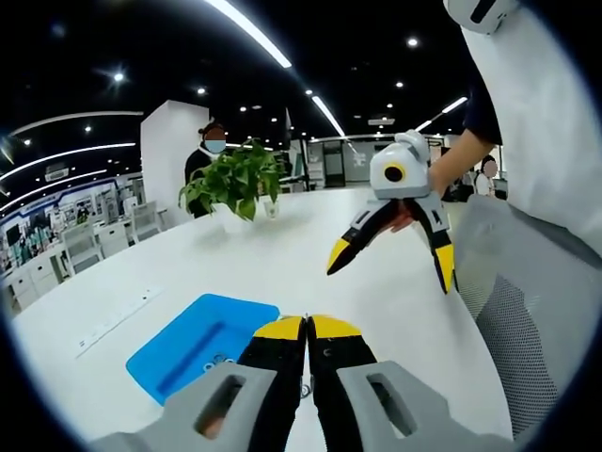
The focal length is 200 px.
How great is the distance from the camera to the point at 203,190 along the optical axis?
59.6 cm

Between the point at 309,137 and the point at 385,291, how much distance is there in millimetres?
5720

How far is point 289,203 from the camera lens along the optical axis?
1252mm

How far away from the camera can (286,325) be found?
0.314 feet

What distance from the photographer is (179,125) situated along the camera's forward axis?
7.959 ft

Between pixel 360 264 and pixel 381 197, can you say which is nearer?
pixel 381 197

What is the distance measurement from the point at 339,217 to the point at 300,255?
36.4cm

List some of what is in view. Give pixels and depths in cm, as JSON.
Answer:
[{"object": "potted plant", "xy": [236, 180], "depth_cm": 59.4}]

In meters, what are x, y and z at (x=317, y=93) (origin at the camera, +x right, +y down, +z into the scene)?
(0.258, -2.815, 3.535)

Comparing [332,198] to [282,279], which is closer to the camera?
[282,279]

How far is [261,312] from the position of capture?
21.8 cm

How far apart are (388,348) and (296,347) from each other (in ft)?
0.572

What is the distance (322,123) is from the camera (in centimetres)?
500.3

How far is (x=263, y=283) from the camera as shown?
1.195 feet

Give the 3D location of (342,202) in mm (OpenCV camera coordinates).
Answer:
(213, -134, 1110)

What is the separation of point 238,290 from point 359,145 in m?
5.694

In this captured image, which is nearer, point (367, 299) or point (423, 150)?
point (423, 150)

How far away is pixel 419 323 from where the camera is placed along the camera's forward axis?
0.209 metres
